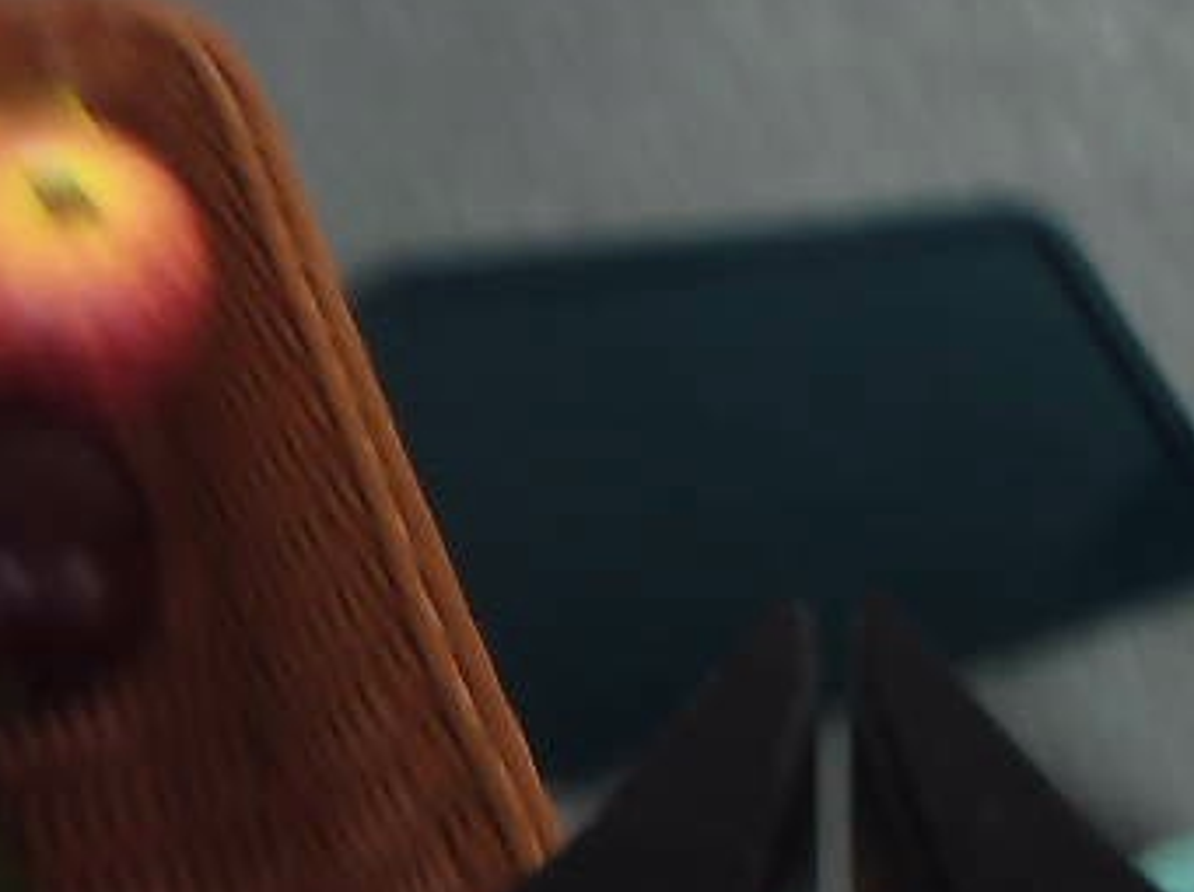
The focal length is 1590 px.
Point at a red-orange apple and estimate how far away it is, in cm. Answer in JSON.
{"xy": [43, 264], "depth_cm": 33.1}
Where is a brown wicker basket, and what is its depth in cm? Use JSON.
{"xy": [299, 795], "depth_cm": 34.2}
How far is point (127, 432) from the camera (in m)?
0.359
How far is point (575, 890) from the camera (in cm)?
8.1
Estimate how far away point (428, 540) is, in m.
0.342
